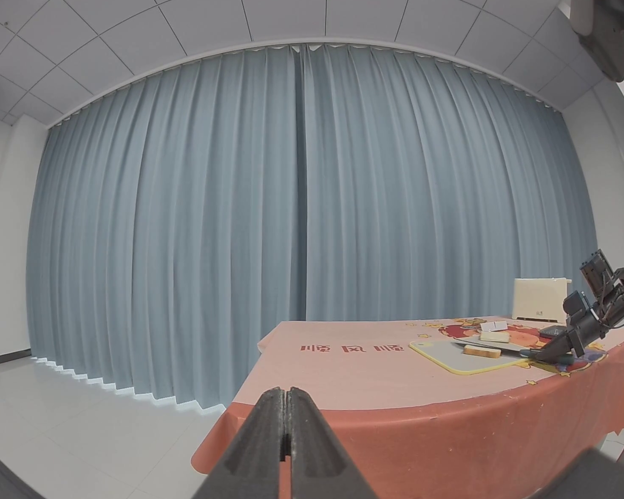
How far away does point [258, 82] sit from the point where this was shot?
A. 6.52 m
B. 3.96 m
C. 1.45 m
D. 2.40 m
C. 1.45 m
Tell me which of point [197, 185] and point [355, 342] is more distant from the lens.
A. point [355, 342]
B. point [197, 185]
B. point [197, 185]
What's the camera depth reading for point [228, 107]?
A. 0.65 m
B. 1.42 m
B. 1.42 m
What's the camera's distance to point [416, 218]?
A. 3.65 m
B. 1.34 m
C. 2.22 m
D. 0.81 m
B. 1.34 m
